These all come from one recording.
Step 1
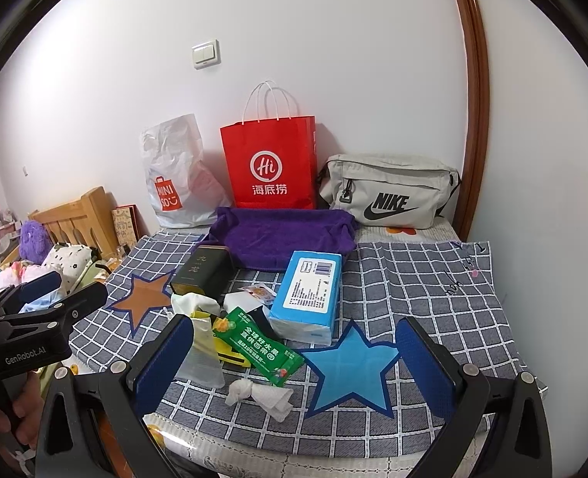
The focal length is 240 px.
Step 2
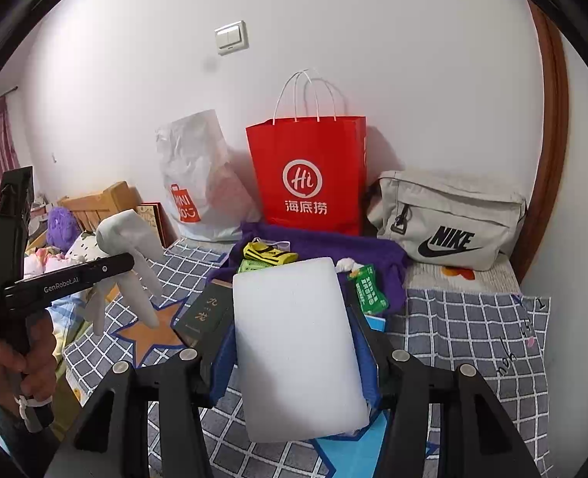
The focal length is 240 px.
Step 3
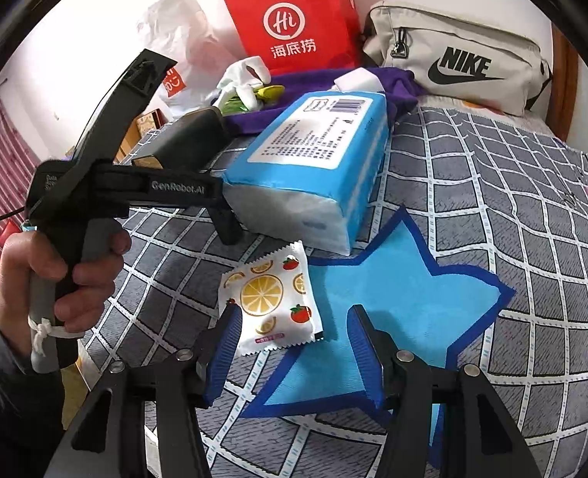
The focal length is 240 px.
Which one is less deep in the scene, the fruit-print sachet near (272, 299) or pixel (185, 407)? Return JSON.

{"result": "pixel (185, 407)"}

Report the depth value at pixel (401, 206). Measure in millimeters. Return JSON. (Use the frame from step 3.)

{"result_mm": 171}

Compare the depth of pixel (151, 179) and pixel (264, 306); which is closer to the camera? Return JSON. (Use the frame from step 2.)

{"result": "pixel (264, 306)"}

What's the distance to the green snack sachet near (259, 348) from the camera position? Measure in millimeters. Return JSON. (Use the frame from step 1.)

{"result_mm": 304}

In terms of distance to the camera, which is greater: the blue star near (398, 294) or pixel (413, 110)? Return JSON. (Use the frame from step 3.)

{"result": "pixel (413, 110)"}

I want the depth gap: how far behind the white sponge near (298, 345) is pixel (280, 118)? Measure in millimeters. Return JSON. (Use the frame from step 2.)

{"result_mm": 444}

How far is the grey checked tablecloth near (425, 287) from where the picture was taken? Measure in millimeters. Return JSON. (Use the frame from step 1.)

{"result_mm": 399}

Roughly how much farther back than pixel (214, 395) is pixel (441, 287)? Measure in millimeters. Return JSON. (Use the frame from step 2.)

{"result_mm": 331}

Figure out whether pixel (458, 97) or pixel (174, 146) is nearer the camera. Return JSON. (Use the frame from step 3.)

{"result": "pixel (174, 146)"}

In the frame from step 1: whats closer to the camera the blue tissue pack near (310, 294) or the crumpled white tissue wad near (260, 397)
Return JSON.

{"result": "crumpled white tissue wad"}

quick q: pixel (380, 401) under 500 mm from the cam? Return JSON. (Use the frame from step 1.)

{"result": true}

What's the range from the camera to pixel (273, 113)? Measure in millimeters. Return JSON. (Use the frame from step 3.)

{"result_mm": 264}

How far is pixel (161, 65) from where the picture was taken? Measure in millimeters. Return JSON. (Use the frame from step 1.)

{"result_mm": 551}

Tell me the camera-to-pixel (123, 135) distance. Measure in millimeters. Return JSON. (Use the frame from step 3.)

{"result_mm": 101}

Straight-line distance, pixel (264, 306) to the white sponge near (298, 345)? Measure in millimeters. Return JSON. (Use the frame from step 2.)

{"result_mm": 23}

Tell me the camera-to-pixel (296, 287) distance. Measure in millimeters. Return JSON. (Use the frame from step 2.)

{"result_mm": 104}

